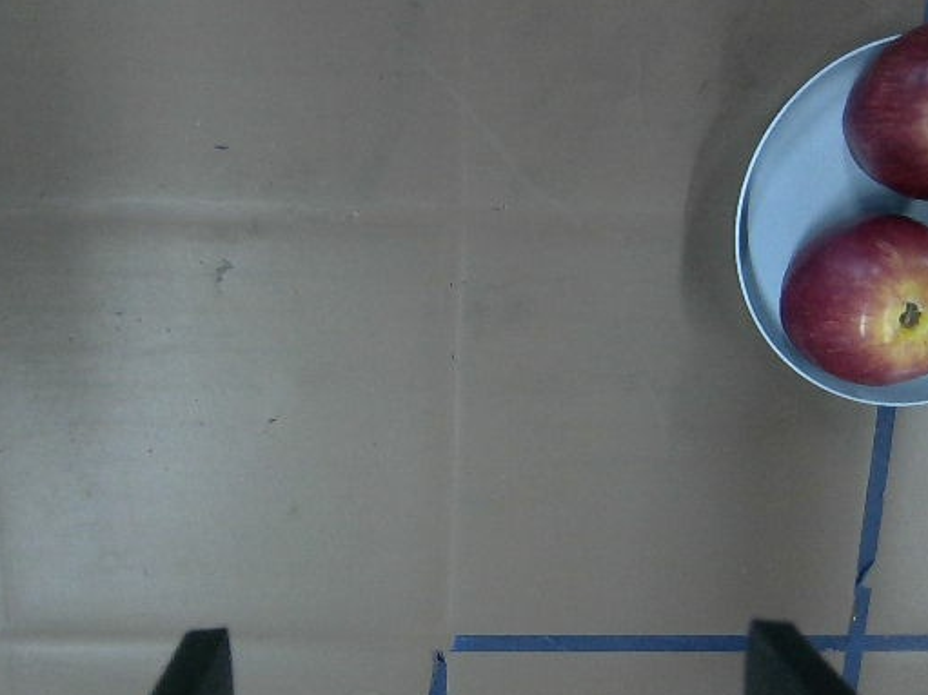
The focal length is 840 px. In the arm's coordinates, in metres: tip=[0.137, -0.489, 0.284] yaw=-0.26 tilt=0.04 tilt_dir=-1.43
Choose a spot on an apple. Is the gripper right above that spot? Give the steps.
Apple: pixel (919, 124)
Going straight down, the gripper lands at: (437, 381)
Gap right in the image ≈ 0.207 m
Gap up in the image ≈ 0.120 m
Image right, in the arm's axes = (cos(yaw), sin(yaw)) = (cos(-0.26), sin(-0.26)) = (0.966, -0.257)
Image up, in the arm's axes = (-sin(yaw), cos(yaw)) = (0.257, 0.966)
Move = gap right · image right + gap up · image up = 0.207 · (0.966, -0.257) + 0.120 · (0.257, 0.966) = (0.231, 0.063) m
New position = tip + move = (0.137, -0.489) + (0.231, 0.063) = (0.368, -0.426) m
Distance to move = √(0.231² + 0.063²) = 0.239 m
Lined up (within 0.02 m)? 0.239 ≥ 0.02, so no
